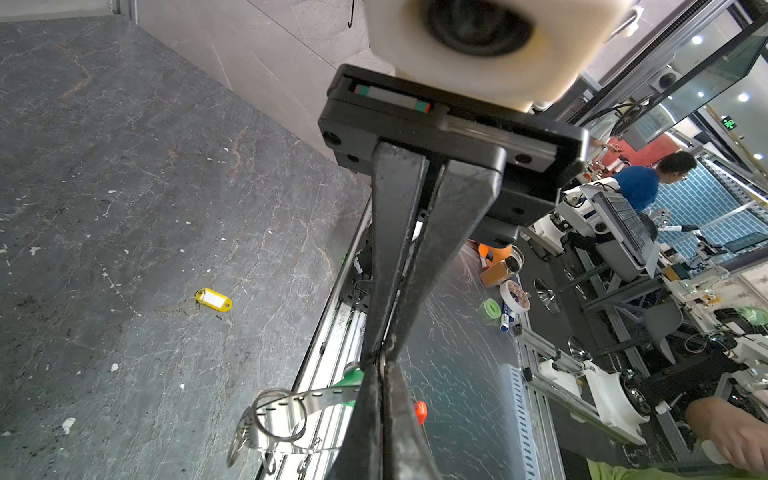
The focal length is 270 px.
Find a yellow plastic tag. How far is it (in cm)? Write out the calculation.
Position in the image: (213, 300)
Edges: (197, 292), (230, 308)
Apparent size = sqrt((230 - 197)^2 + (308 - 292)^2) = 37 px
Actual size ≈ 5.1 cm
Distance = focal length * actual size / apparent size = 270 * 5.1 / 37 = 37.2 cm
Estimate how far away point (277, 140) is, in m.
0.670
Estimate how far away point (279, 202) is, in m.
0.565
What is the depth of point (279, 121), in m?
0.776
